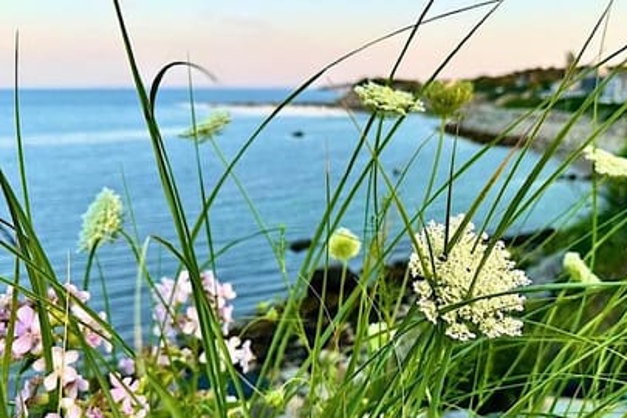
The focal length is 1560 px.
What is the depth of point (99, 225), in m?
0.996
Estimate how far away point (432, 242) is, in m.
0.875
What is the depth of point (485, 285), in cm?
86.8
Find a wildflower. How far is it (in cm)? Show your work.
Location: (462, 284)
Endpoints: (421, 231), (514, 335)
Apparent size = √((514 - 421)² + (335 - 231)²) = 140 px
Real size ≈ 7.8 cm
Depth = focal length × real size / apparent size = 1560 × 7.8 / 140 = 86.9 cm
